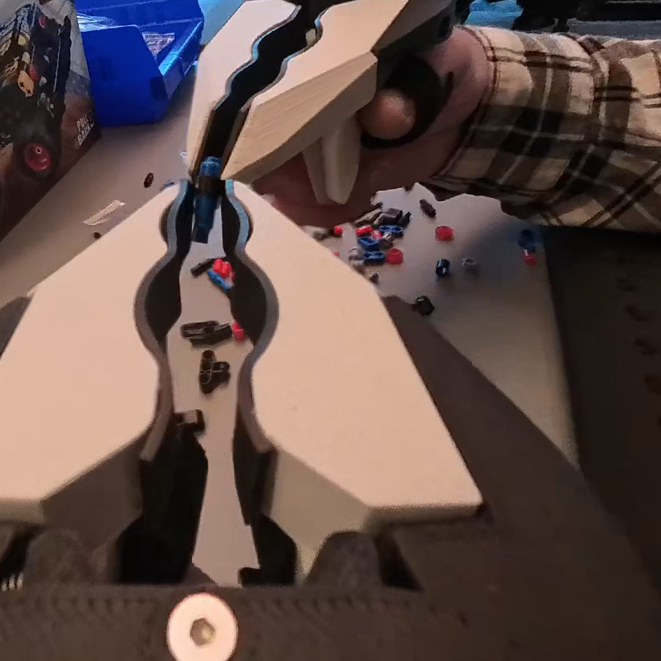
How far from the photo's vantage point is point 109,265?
9.5 cm

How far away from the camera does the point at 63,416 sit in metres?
0.070

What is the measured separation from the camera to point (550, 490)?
76 millimetres

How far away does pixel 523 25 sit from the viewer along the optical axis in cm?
148.9

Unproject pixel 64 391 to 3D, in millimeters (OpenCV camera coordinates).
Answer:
(-37, 8, 73)

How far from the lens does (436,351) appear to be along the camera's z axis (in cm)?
9.1

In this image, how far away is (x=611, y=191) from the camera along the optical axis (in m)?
0.322

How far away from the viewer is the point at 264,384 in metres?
0.080

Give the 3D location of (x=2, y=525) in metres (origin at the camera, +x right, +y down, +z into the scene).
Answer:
(-0.037, 0.022, 0.059)

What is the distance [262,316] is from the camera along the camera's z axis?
9.4cm

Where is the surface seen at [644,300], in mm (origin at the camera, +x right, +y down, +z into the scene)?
(143, -19, 308)

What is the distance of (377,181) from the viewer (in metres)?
0.254
